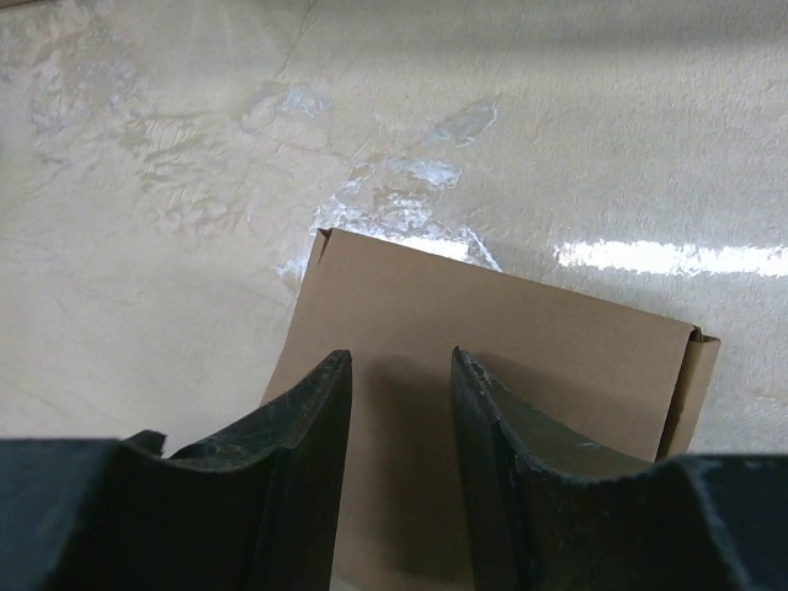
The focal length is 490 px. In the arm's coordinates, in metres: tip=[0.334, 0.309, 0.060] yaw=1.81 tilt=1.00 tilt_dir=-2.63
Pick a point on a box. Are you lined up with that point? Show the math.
Box: at (619, 372)
Going straight down, the gripper lands at: (411, 359)
Error right in the image ≈ 0.063 m
Error up in the image ≈ -0.003 m
Image right, in the arm's axes = (cos(yaw), sin(yaw)) = (cos(1.81), sin(1.81)) = (-0.237, 0.972)
Image up, in the arm's axes = (-sin(yaw), cos(yaw)) = (-0.972, -0.237)
Move = error right * image right + error up * image up = 0.063 * (-0.237, 0.972) + (-0.003) * (-0.972, -0.237) = (-0.012, 0.062) m
Goal = tip + move = (0.334, 0.309) + (-0.012, 0.062) = (0.322, 0.371) m
Distance to move = sqrt((-0.012)^2 + 0.062^2) = 0.063 m
Lined up (within 0.02 m)? 0.063 >= 0.02, so no
